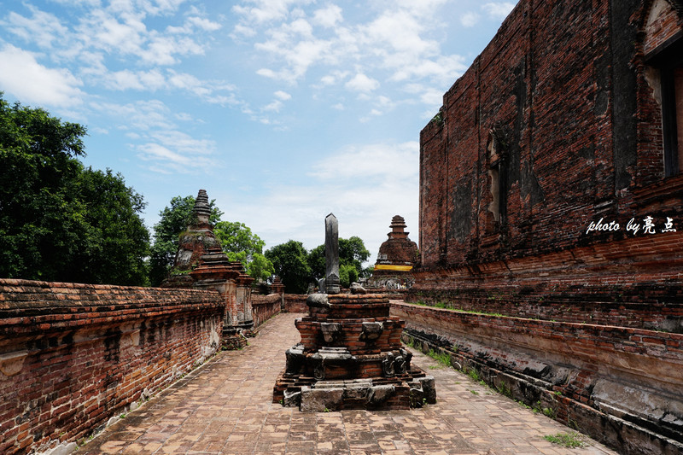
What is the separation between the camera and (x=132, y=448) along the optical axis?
3.91m

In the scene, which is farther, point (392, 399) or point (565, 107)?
point (565, 107)

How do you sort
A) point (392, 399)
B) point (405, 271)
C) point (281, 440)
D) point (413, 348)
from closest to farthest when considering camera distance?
point (281, 440) < point (392, 399) < point (413, 348) < point (405, 271)

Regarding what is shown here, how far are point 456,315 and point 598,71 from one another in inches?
196

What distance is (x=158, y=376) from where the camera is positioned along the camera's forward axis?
6.01m

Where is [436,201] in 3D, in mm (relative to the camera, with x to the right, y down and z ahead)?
(3537, -952, 15523)

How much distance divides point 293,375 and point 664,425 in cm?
416

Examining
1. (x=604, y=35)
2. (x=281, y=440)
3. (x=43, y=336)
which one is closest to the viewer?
(x=43, y=336)

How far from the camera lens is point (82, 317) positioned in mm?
3812

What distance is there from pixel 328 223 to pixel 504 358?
141 inches

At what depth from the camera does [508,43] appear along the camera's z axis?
34.0ft

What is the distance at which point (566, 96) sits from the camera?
7574mm

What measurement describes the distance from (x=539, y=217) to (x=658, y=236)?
3287mm

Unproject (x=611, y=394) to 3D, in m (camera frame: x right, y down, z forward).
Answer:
(2.83, 1.75, 4.37)

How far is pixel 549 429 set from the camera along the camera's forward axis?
4648 millimetres

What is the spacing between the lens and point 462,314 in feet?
26.9

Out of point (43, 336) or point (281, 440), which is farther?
point (281, 440)

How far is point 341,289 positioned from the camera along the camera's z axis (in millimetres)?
7680

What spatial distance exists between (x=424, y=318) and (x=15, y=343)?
930 centimetres

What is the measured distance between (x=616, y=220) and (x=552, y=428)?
2977mm

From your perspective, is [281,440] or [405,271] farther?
[405,271]

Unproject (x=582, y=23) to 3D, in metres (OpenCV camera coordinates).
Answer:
(4.14, -3.50, 7.18)

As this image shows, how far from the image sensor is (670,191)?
4.95 meters
